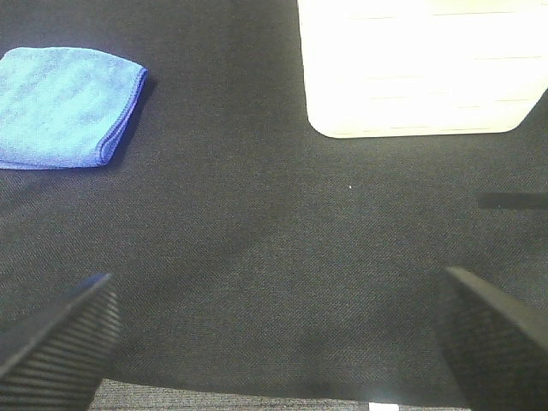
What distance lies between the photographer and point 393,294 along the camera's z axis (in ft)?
1.157

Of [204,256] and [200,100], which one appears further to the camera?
[200,100]

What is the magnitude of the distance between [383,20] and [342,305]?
220mm

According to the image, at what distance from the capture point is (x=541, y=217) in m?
0.392

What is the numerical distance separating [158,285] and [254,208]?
108mm

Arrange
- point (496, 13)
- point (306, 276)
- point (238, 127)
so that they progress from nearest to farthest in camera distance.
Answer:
point (496, 13) → point (306, 276) → point (238, 127)

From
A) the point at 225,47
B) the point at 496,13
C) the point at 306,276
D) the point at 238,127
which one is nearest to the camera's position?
the point at 496,13

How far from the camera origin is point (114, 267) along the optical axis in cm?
36.7

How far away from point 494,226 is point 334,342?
0.596ft

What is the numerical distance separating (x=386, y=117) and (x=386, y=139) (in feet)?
0.111

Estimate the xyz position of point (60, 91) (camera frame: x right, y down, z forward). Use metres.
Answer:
(-0.224, -0.105, 0.454)

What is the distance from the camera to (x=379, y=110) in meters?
0.405

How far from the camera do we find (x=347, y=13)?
30.5 centimetres

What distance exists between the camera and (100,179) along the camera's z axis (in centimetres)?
41.7

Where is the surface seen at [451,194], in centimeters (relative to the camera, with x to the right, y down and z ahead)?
(16.7, 0.4, 40.5)

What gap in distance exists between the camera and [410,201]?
40.1 cm

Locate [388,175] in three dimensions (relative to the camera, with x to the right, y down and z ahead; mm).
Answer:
(111, -14, 418)

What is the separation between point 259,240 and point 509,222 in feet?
0.736

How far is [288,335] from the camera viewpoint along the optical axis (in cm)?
33.5

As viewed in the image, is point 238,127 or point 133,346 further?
point 238,127

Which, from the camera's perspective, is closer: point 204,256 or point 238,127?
point 204,256

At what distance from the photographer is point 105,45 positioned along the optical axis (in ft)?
1.727

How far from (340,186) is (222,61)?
21.9 centimetres
